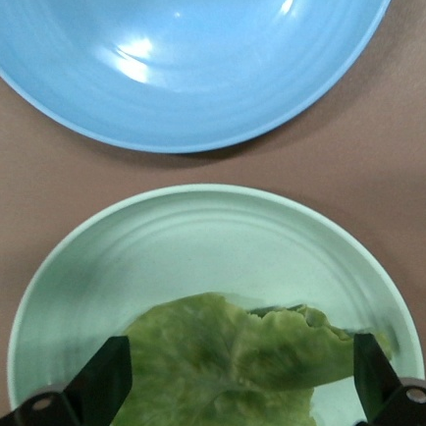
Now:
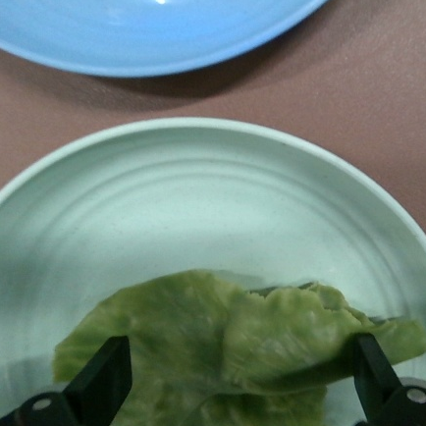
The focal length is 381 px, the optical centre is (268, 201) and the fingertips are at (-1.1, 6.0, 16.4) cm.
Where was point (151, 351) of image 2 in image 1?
[176, 356]
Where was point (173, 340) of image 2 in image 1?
[193, 347]
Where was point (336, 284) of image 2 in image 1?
[321, 305]
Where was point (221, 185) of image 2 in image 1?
[233, 227]
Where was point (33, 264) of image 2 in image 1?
[87, 284]
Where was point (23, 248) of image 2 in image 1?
[79, 274]
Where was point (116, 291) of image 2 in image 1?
[150, 307]
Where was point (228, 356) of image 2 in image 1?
[235, 362]
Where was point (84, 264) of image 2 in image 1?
[125, 285]
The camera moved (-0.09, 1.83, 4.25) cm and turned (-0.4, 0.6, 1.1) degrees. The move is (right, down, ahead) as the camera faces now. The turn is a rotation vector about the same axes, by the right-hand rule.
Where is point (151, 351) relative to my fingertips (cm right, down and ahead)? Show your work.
Same point in image 1: (176, 356)
Lens distortion: small
Corrected for the turn = (176, 356) rotated by (0.4, -0.6, -1.1) degrees = (175, 355)
Parallax in x = 175 - 151 = 24 px
Pixels from centre = 175 - 268 = -93 px
Depth = (focal length · move right - pixels from centre · move ahead) / parallax = (381 · (-0.09) - (-93) · 4.25) / 24 = (-34.29 - (-395.25)) / 24 = 360.96 / 24 = 15.0 cm
Right of the camera = (x - centre x) · depth / focal length = (151 - 268) · 15.0 / 381 = -4.6 cm
Down from the camera = (y - centre y) · depth / focal length = (351 - 201) · 15.0 / 381 = 5.9 cm
Offset = (right, down, depth) - fingertips = (-4.6, 5.9, 15.0) - (-1.1, 6.0, 16.4) = (-3.5, -0.1, -1.4) cm
Between the fingers? maybe
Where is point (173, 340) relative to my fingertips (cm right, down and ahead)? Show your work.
Same point in image 1: (193, 347)
Lens distortion: small
Corrected for the turn = (193, 347) rotated by (0.4, -0.6, -1.1) degrees = (192, 346)
Parallax in x = 192 - 173 = 19 px
Pixels from centre = 192 - 268 = -76 px
Depth = (focal length · move right - pixels from centre · move ahead) / parallax = (381 · (-0.09) - (-76) · 4.25) / 19 = (-34.29 - (-323)) / 19 = 288.71 / 19 = 15.2 cm
Right of the camera = (x - centre x) · depth / focal length = (173 - 268) · 15.2 / 381 = -3.8 cm
Down from the camera = (y - centre y) · depth / focal length = (340 - 201) · 15.2 / 381 = 5.5 cm
Offset = (right, down, depth) - fingertips = (-3.8, 5.5, 15.2) - (-1.1, 6.0, 16.4) = (-2.7, -0.5, -1.2) cm
Between the fingers? maybe
